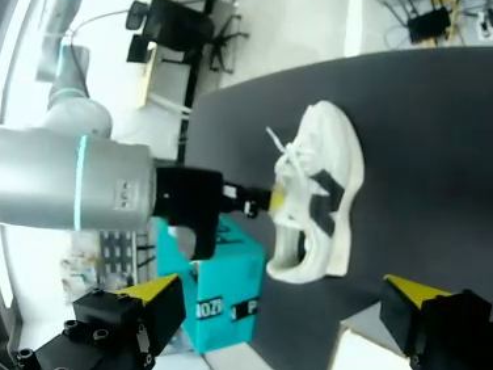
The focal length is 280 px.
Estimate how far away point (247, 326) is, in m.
0.623
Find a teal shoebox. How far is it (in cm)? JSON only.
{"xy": [220, 285], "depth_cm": 55.0}
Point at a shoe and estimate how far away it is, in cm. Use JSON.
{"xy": [319, 168], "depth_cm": 39.6}
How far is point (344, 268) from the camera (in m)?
0.429
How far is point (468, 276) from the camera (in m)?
0.273
